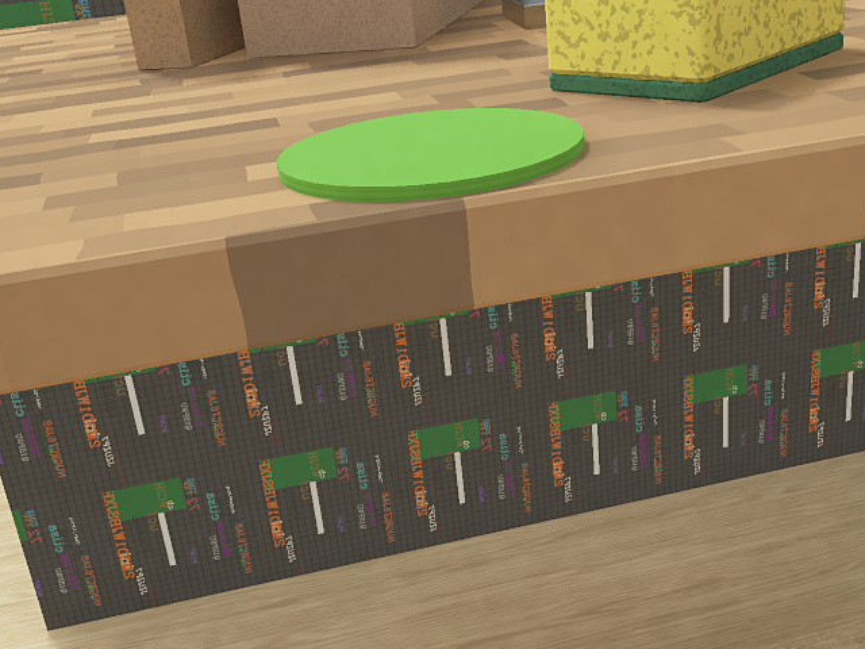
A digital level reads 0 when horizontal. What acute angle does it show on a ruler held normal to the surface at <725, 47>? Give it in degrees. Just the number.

0

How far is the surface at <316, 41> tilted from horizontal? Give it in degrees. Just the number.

90

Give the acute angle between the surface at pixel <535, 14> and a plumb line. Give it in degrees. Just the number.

0

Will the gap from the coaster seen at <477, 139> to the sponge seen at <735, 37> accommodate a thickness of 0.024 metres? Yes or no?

Yes

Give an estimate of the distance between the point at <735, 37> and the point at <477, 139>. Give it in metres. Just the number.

0.101

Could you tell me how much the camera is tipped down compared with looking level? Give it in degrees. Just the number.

23

